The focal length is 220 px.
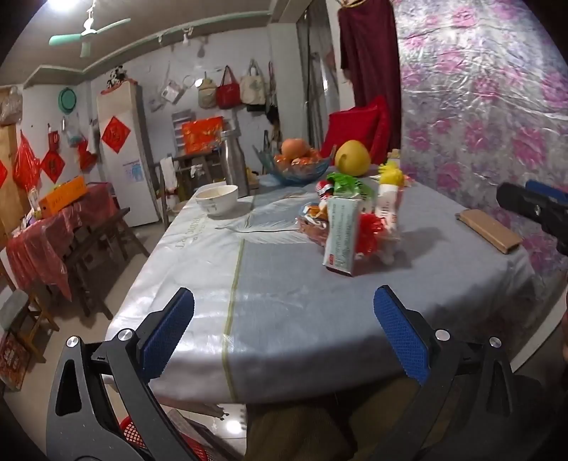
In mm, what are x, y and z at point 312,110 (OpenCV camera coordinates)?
(325, -1404, 2353)

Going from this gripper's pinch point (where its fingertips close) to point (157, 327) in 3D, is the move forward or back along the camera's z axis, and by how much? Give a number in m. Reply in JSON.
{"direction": "back", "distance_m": 0.059}

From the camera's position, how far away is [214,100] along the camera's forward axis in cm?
227.7

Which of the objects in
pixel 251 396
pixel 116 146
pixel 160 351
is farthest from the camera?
pixel 116 146

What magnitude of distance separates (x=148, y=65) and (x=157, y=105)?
676 mm

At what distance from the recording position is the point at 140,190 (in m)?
2.14

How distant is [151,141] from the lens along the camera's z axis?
7.408ft

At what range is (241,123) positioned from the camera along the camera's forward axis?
7.975 feet

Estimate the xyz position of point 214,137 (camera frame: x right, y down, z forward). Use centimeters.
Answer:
(-81.9, -103.9, 227.8)

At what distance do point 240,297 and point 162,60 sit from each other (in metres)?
3.23

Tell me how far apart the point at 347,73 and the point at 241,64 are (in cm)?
170.3

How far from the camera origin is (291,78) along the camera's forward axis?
86.65 inches

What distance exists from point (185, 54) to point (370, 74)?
2467mm

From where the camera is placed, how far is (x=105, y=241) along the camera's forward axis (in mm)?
1391

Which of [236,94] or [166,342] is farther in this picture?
[236,94]

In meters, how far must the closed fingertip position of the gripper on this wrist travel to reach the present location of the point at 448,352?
0.10

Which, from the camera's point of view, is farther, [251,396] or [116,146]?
[116,146]

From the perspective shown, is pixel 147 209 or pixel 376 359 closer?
pixel 376 359

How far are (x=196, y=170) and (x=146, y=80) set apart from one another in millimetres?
1601

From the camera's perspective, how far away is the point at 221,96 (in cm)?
226.2

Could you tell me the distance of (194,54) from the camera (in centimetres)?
198.9

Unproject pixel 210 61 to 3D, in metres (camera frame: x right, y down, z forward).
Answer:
(-0.954, -2.129, 2.077)

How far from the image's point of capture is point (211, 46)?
2.00 m

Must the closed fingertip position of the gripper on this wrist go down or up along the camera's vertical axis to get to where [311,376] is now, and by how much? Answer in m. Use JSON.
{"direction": "down", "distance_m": 0.123}

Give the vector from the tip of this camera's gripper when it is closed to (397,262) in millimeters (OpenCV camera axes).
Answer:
(172, 19, 170)

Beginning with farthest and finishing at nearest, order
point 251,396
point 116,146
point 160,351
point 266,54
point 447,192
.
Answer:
point 266,54 → point 116,146 → point 447,192 → point 251,396 → point 160,351

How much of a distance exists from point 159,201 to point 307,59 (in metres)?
2.53
